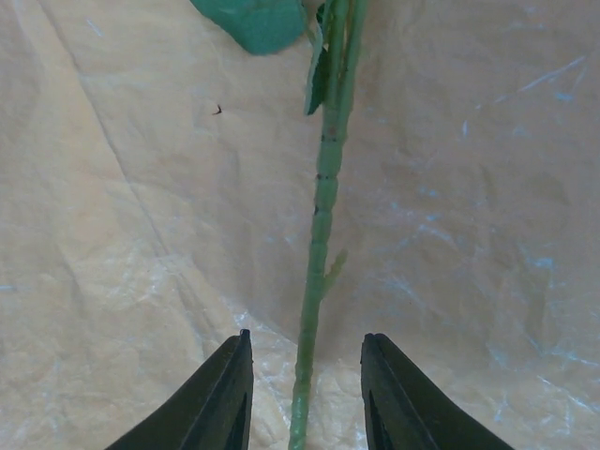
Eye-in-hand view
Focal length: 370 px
(1) How far is the spot at pixel (232,202) away from the spot at pixel (524,386) (millimetres)? Number only.
Solution: 103
(2) The spot at pixel (240,76): less than 62mm from camera? Write 1 for yes and 0 for no.
Solution: 0
(3) How far from the spot at pixel (510,47) is the spot at pixel (532,402) (millimetres)? Number only.
Solution: 102
(4) Depth to the spot at pixel (316,312), please. In millimetres, please. Number only.
Solution: 115
(5) Say how far the spot at pixel (316,312) is from the spot at pixel (482,224). In millimetres, please. Number only.
Solution: 56
(6) depth of the spot at pixel (524,386)
In millimetres, please. Number only.
Solution: 103
